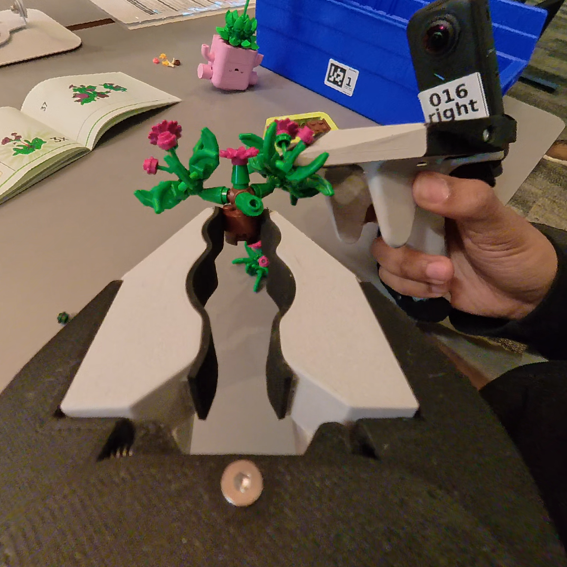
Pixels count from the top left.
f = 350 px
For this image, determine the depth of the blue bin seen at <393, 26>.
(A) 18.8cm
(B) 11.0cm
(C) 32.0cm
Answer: (C)
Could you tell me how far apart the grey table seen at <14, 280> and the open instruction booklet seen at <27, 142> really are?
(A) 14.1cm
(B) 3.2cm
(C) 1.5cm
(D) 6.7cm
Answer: (A)
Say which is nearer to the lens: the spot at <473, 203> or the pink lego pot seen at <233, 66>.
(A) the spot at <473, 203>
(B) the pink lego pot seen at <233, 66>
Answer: (A)
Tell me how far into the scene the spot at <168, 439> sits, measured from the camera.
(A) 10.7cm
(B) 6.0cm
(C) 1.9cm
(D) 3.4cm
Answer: (B)
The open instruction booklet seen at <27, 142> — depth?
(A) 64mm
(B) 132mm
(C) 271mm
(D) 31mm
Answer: (C)
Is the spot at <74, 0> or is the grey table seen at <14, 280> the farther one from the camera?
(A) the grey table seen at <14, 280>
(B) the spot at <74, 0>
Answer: (B)
